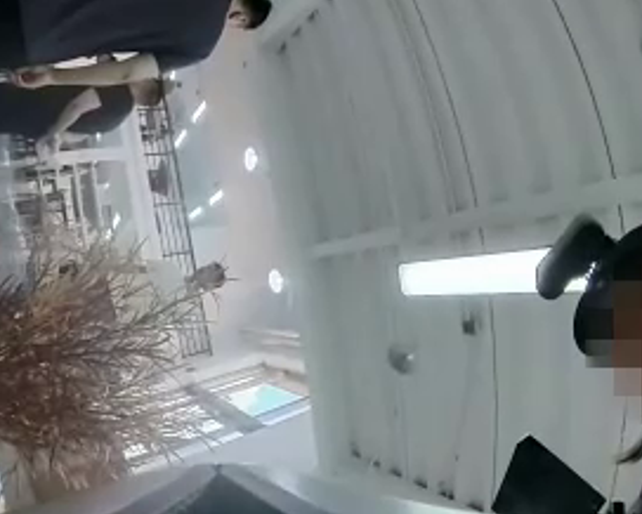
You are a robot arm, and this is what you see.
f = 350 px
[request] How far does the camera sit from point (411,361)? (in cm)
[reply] Point (411,361) sits about 195.9 cm away.
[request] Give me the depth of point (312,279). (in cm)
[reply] Close to 287.8 cm.
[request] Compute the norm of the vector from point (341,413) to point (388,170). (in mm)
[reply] Around 1988 mm, point to point.
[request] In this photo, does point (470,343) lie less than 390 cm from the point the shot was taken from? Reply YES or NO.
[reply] YES.
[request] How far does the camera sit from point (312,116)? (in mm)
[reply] 2805 mm.
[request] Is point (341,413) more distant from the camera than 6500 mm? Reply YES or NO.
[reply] NO.
